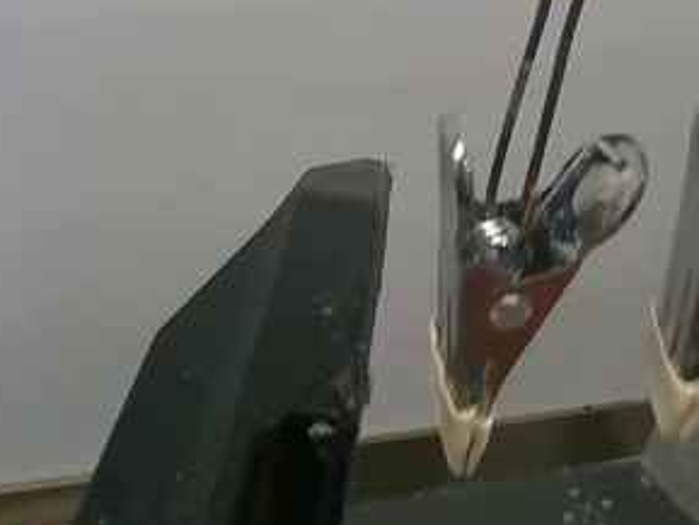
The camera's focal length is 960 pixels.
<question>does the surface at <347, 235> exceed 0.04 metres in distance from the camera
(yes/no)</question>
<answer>yes</answer>
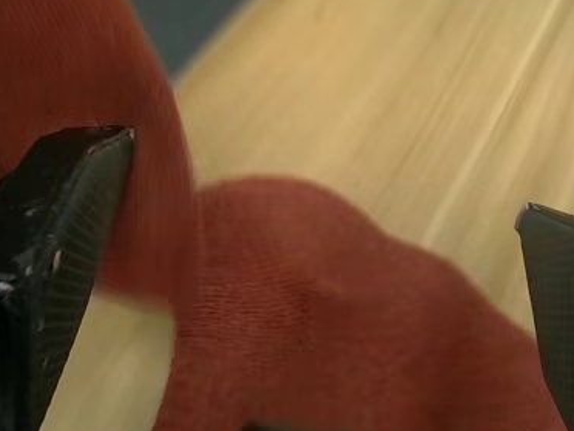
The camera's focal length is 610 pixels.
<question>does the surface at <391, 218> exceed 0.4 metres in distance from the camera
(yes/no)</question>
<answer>no</answer>
